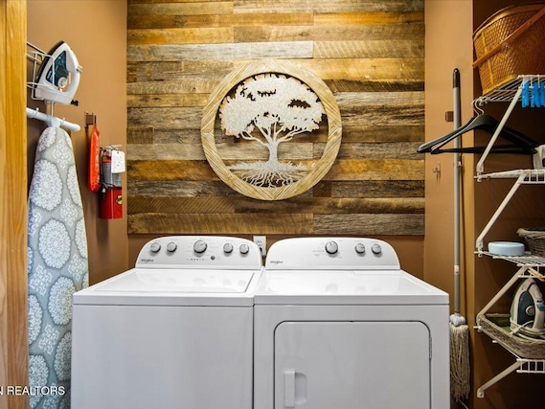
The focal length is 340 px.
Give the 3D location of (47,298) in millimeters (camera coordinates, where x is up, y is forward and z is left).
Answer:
(-355, 1321, 849)

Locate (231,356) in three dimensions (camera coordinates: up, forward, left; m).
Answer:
(-0.54, 1.22, 0.14)

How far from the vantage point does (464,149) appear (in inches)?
54.0

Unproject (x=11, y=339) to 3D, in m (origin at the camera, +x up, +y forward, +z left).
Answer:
(-0.43, 1.11, 0.82)

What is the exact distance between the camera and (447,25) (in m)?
1.69

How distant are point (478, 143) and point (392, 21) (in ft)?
3.35

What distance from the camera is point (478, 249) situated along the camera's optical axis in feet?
4.50

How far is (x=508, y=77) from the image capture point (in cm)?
123

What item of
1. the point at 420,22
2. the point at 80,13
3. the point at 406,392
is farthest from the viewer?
the point at 420,22

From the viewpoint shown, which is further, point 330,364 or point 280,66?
point 280,66

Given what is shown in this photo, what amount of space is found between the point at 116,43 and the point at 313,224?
60.9 inches

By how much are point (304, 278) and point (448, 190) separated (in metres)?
0.85

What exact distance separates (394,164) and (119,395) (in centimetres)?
175

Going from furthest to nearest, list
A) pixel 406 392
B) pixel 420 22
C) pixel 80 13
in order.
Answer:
pixel 420 22 > pixel 80 13 > pixel 406 392

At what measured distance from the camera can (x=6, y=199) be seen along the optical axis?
109cm

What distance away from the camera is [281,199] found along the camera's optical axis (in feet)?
6.64

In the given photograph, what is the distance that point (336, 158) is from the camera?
2.02 metres

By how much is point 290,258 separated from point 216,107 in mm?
971

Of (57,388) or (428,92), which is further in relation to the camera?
(428,92)

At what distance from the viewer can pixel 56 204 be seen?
1.38 meters

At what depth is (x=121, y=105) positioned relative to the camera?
80.7 inches

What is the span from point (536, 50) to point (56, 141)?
6.07 ft

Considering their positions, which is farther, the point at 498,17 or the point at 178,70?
the point at 178,70
